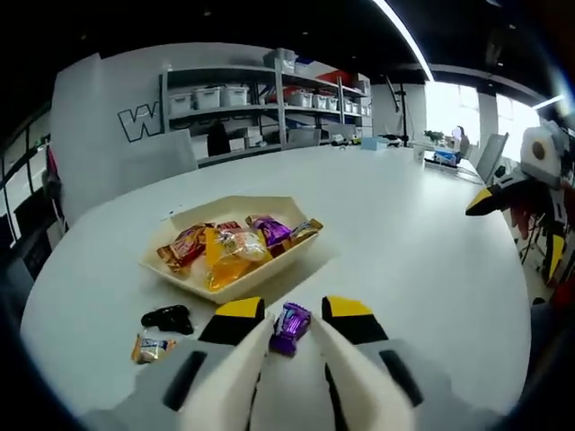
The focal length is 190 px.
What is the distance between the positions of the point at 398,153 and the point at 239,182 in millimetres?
997

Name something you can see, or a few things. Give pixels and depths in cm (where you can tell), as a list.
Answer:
- loose wrapped snack (149,347)
- purple-wrapped candy (289,329): 11.9 cm
- cream paper tray (240,290): 14.3 cm
- white table (421,260): 17.6 cm

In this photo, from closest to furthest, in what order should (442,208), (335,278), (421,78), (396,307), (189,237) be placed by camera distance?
(396,307) → (335,278) → (189,237) → (442,208) → (421,78)

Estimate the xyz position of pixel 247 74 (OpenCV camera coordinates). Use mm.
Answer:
(-579, -1861, 1954)

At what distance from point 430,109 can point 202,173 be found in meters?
5.674

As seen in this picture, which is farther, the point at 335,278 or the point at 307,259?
the point at 307,259

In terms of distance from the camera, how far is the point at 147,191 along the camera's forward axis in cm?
61.2

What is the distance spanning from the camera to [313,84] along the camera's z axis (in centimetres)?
276.1

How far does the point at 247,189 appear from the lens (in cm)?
45.9

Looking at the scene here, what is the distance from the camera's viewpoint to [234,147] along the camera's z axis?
232.4 centimetres

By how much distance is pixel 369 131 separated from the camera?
165.96 inches

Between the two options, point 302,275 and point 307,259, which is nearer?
point 302,275

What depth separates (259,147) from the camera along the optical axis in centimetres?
225.1

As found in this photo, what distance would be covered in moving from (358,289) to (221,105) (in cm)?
230.2

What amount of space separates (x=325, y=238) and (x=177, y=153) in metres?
0.975

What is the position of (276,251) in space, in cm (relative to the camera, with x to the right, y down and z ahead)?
(-1.6, 3.8, 20.0)

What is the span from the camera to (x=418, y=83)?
3.394 m

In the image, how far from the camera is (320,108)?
8.945ft
